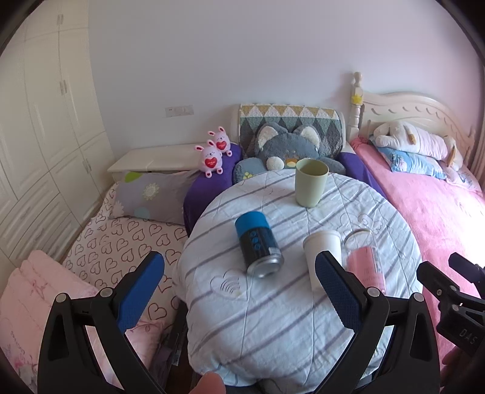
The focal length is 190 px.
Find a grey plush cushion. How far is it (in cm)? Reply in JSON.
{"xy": [154, 196], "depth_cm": 106.4}
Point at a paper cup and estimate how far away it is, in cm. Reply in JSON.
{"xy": [327, 240], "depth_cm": 28.8}
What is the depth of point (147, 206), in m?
1.06
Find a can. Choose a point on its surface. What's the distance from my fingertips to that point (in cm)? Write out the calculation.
Where the fingertips would meet: pixel (238, 248), depth ~ 13.1 cm
Can: pixel (263, 257), depth ~ 28.3 cm
Ahead = object depth - fingertip depth = 28.3 - 13.1 = 15.2 cm
Right of the fingertips ~ 4.0 cm
Down from the fingertips ~ 5.7 cm
Distance = sqrt(ahead**2 + right**2 + down**2) = sqrt(15.2**2 + 4.0**2 + 5.7**2) = 16.7 cm
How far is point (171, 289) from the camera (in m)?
0.73
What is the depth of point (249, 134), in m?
1.14
